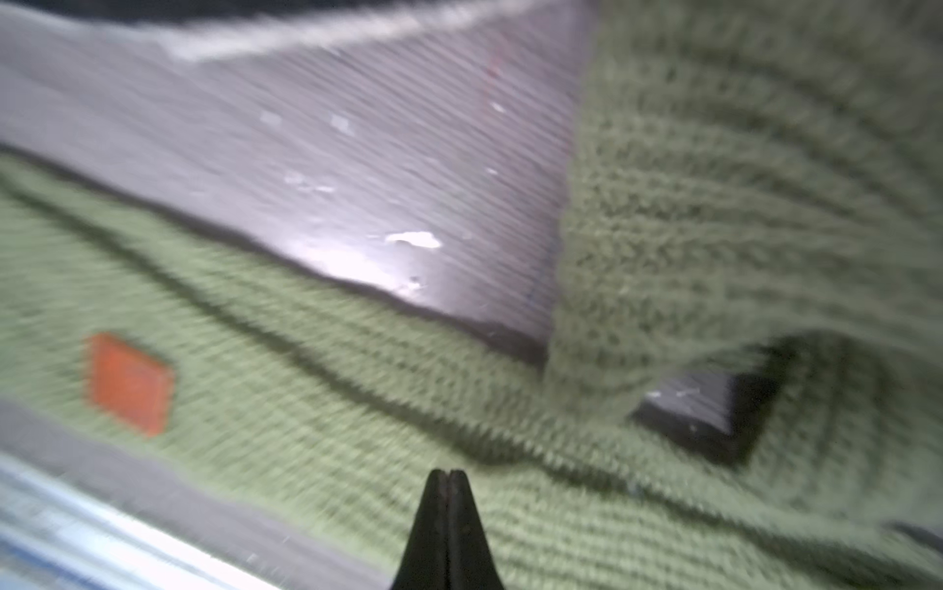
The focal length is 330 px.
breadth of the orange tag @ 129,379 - 0.03 m
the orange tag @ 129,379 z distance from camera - 0.12 m
